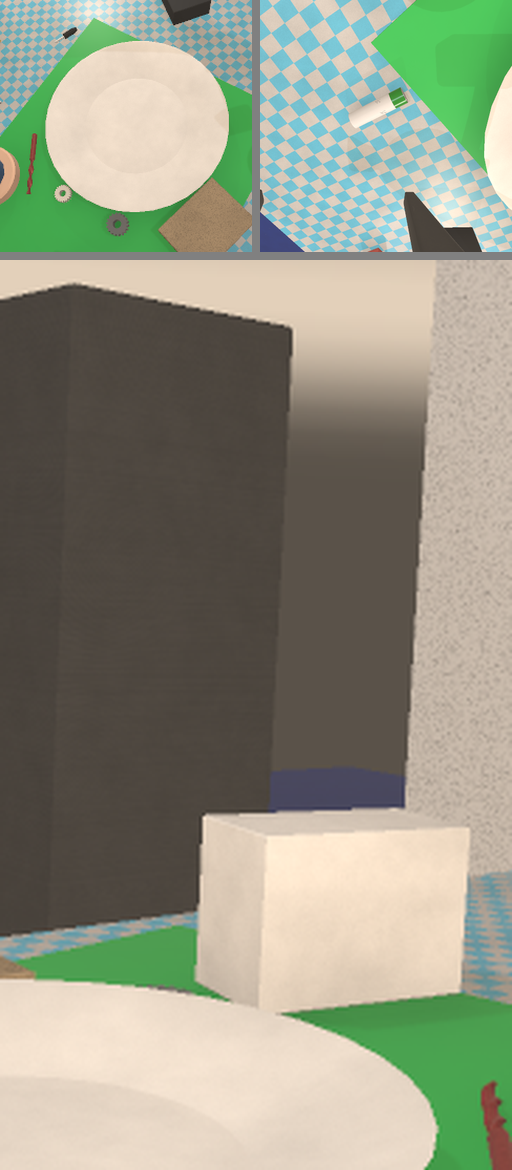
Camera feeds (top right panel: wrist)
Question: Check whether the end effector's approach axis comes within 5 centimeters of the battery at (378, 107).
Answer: Yes.

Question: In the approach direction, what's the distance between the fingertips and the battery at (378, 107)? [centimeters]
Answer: Around 9.7 centimeters.

